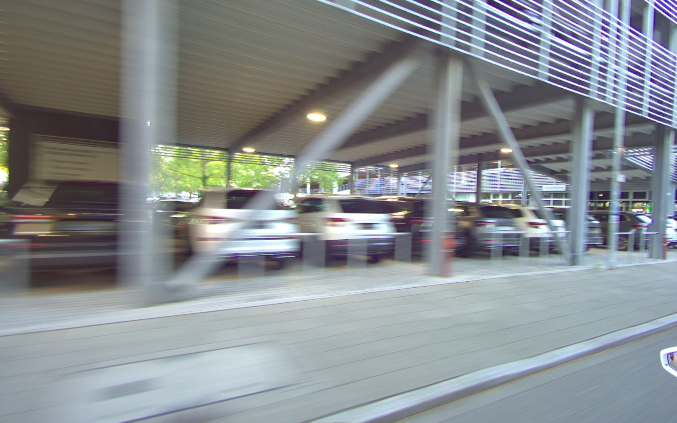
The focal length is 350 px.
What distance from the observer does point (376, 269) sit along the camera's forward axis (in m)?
7.05

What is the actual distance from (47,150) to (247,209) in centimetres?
1627

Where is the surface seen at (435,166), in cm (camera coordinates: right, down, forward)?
(193, -93, 709)

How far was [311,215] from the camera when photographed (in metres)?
7.82

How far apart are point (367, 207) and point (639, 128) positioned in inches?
636

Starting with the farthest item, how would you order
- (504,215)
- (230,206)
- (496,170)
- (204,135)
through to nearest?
(496,170), (204,135), (504,215), (230,206)

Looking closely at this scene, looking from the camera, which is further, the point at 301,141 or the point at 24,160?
the point at 301,141

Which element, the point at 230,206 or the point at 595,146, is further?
the point at 595,146

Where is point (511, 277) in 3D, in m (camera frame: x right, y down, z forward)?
(3.30, 1.18, 6.73)

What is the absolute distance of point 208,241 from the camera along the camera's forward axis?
594 cm

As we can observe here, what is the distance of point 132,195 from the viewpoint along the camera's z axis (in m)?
4.29

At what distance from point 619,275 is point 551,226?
181cm

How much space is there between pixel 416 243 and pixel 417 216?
0.63 meters

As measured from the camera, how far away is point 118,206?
5.01 metres

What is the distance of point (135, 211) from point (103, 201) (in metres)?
1.21

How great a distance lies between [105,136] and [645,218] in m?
23.1

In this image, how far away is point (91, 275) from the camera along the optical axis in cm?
583

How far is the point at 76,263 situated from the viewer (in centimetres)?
486

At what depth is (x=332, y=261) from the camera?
7.89 metres

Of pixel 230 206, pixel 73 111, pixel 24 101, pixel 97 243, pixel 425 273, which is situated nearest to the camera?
pixel 97 243

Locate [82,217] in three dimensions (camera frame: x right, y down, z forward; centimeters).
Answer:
(-366, 4, 490)

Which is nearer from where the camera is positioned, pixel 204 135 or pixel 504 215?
pixel 504 215

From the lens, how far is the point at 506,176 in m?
33.4
